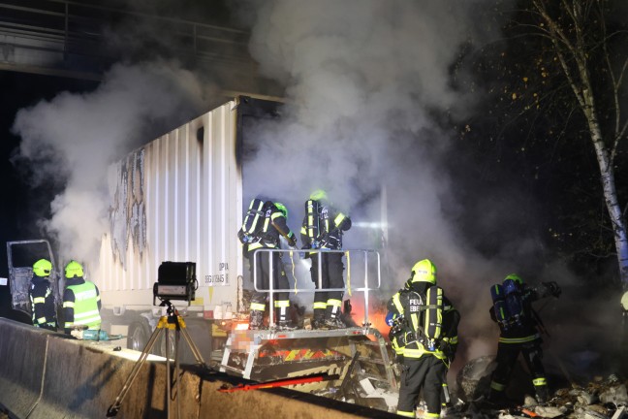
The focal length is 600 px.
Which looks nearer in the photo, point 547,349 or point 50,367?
point 50,367

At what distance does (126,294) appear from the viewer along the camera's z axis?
10297 mm

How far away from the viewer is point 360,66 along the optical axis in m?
8.88

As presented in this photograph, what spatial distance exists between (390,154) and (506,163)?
4494 millimetres

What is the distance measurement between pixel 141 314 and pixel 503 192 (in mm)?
7464

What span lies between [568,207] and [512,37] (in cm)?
410

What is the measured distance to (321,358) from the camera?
708 centimetres

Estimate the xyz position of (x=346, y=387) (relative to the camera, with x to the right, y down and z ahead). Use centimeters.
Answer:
(38, 209, 710)

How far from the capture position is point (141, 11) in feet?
48.8

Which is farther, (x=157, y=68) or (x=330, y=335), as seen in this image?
(x=157, y=68)

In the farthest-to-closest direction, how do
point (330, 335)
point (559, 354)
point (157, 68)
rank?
point (157, 68), point (559, 354), point (330, 335)

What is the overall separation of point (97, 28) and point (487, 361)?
485 inches

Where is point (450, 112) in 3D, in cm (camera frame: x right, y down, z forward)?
(240, -170, 1062)

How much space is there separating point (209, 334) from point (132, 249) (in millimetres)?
3593

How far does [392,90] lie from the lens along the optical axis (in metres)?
9.00

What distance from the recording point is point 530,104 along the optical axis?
985cm

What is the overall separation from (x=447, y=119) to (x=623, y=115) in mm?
2936

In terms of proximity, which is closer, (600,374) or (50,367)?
(50,367)

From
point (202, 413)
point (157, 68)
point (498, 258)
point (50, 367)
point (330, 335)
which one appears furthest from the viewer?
point (157, 68)

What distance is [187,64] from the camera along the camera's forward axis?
1556cm

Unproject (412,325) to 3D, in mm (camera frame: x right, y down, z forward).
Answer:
(914, 1076, 5605)

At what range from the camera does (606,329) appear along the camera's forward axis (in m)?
9.81

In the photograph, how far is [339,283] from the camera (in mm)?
7273
